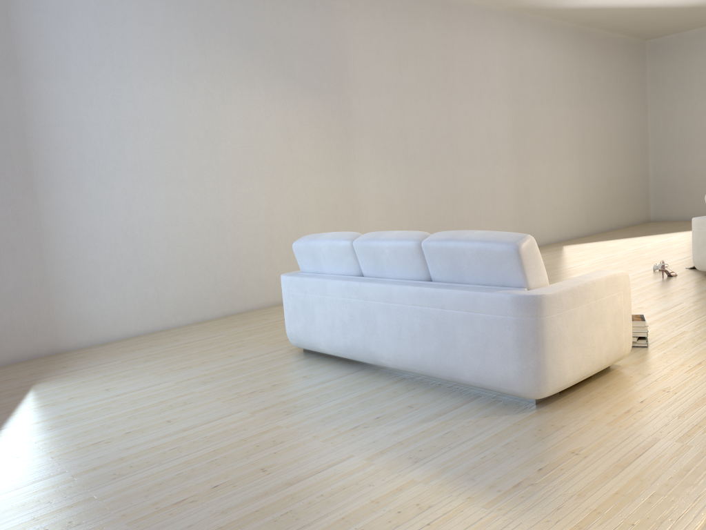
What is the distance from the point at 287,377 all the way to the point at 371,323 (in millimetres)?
649

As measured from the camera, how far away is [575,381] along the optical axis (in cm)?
306

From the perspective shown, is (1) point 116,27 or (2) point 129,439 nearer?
(2) point 129,439

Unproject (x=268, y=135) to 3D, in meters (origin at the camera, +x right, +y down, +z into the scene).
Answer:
(-0.87, -1.34, 6.32)

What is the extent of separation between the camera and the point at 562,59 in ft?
33.0

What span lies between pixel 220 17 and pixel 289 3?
2.92 feet

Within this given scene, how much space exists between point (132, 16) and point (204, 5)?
751 mm

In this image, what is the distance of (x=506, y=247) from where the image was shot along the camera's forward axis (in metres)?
2.98

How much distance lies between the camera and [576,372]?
119 inches

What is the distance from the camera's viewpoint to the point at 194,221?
19.0 ft

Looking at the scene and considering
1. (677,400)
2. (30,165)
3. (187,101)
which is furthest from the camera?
(187,101)

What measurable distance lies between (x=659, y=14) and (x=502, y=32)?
3184mm

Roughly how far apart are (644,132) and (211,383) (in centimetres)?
1121

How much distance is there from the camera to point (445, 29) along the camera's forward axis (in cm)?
809

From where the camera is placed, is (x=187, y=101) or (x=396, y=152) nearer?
(x=187, y=101)

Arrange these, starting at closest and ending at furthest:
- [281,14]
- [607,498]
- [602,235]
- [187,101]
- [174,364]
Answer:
[607,498] < [174,364] < [187,101] < [281,14] < [602,235]

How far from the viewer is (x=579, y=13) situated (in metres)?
9.58

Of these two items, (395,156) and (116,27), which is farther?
(395,156)

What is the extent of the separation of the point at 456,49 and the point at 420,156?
1646 millimetres

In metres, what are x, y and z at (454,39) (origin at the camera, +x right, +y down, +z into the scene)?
(1.36, -3.03, 8.22)

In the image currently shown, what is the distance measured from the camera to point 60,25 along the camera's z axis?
16.3 ft

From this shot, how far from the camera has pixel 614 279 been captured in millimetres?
3262

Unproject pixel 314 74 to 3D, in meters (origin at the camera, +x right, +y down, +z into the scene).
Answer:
(-0.43, -2.08, 6.68)
